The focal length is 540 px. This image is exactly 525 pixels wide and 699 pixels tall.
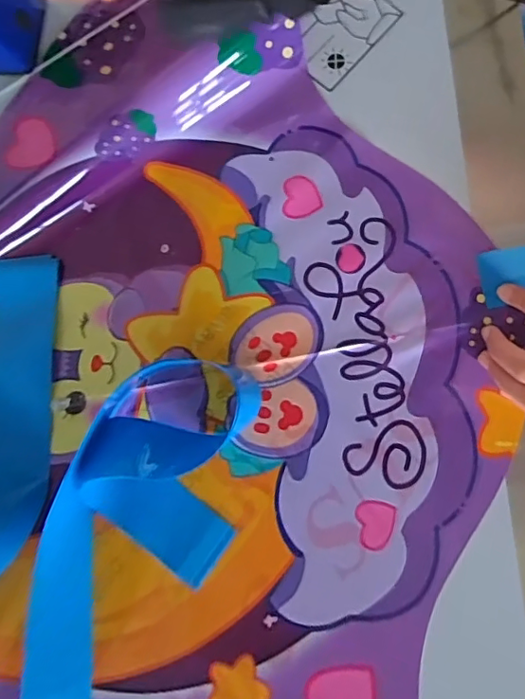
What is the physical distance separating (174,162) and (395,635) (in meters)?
0.349

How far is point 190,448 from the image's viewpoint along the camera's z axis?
0.386 meters

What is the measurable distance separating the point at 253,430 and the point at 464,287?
17.4cm

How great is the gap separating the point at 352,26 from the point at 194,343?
0.274m

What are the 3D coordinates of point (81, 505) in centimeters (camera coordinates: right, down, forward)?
(-10.3, 8.4, 40.5)

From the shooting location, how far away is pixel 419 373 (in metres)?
0.375

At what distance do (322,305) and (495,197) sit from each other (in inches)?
9.93

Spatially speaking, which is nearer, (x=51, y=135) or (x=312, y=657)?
(x=312, y=657)

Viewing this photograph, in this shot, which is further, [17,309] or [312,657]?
[17,309]

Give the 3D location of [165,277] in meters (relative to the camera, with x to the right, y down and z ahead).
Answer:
(-0.065, -0.058, 0.411)

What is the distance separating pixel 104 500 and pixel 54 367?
0.317 feet

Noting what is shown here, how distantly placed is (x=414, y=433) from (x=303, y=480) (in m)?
0.079

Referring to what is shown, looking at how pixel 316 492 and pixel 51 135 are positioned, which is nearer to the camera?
pixel 316 492

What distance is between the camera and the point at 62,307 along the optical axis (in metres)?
0.428

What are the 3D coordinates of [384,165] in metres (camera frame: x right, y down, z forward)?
(0.090, -0.139, 0.377)

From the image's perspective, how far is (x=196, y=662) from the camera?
1.339 feet

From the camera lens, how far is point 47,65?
0.432 metres

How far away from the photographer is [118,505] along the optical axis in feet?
1.323

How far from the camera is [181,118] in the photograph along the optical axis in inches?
16.04

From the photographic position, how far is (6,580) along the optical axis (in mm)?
438

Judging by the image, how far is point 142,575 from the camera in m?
0.410
